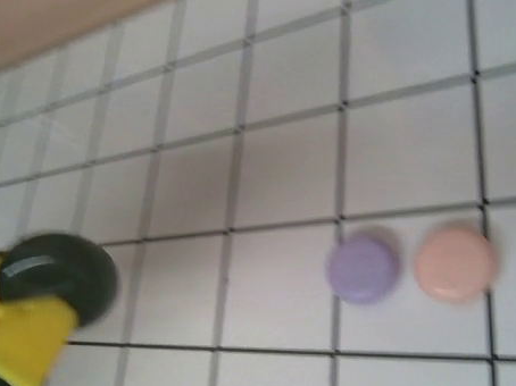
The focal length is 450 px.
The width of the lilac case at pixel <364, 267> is 4.9 cm.
